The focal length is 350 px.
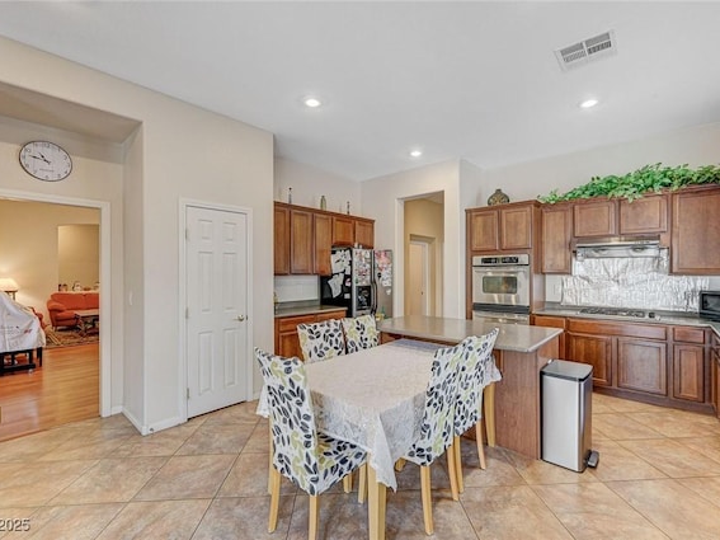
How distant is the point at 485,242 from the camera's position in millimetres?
4690

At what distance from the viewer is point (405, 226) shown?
246 inches

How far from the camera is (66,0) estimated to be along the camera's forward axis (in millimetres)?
2041

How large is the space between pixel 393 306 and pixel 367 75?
347cm

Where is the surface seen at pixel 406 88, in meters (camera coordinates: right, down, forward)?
(0.40, -1.53, 2.97)

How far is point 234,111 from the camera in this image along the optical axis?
11.1ft

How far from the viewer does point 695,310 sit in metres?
3.77

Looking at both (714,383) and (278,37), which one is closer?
(278,37)

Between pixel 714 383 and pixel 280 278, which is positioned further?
pixel 280 278

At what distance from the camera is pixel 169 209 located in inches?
124

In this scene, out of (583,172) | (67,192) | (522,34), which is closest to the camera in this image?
(522,34)

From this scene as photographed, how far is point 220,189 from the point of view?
11.4 feet

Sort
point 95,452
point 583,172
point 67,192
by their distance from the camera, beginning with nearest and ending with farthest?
point 95,452, point 67,192, point 583,172

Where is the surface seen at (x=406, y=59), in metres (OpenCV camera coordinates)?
(0.34, -1.53, 2.57)

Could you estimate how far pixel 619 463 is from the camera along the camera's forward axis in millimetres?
2509

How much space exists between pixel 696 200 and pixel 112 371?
6013 mm

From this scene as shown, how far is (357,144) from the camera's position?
14.0 ft

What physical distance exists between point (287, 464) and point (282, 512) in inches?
22.3

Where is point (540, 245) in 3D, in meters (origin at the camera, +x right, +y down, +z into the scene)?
(2.30, -0.31, 4.47)

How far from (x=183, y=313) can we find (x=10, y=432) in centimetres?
172

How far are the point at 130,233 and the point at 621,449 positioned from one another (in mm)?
4545

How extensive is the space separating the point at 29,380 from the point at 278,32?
17.0 feet
